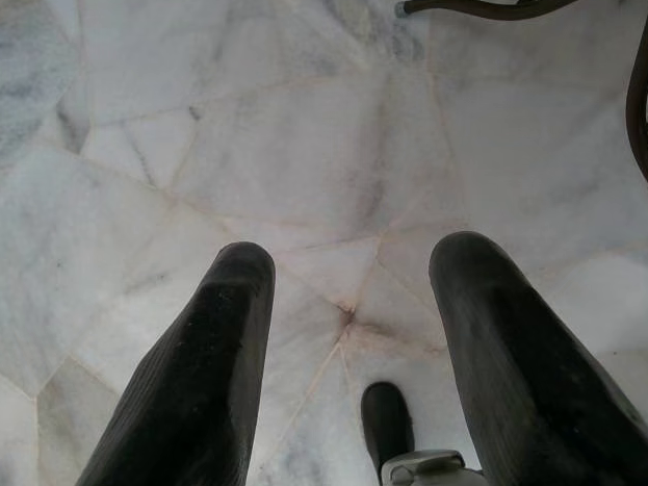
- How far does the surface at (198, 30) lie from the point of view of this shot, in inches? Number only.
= 31.7
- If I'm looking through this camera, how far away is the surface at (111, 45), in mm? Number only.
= 821
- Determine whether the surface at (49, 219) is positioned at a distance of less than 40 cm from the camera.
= No.
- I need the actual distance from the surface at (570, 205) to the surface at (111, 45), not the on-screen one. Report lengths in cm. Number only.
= 88.4
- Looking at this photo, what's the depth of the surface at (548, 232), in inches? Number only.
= 26.1
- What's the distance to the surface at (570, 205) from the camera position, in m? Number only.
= 0.672
